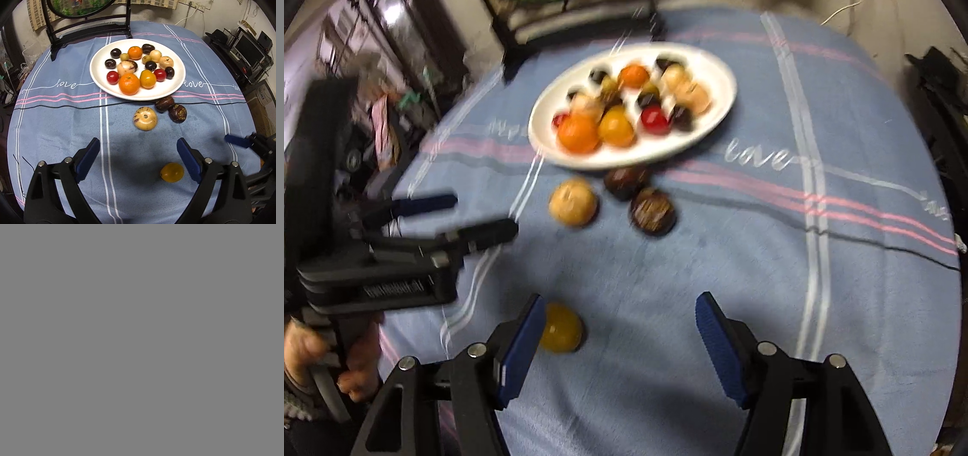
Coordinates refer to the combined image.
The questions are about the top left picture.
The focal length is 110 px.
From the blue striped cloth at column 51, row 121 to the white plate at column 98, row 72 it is 6.8in.
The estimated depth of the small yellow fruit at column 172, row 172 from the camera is 5.8in.
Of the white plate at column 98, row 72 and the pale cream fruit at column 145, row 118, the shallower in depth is the pale cream fruit.
